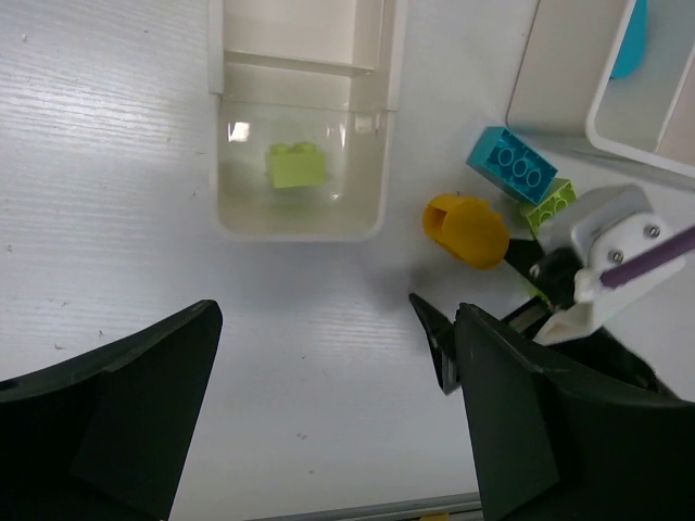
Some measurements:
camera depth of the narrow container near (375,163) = 10.0 inches.
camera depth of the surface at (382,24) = 9.3 inches.
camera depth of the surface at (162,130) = 10.0 inches.
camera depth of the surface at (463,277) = 14.0 inches.
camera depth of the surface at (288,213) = 11.1 inches.
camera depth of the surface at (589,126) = 9.3 inches.
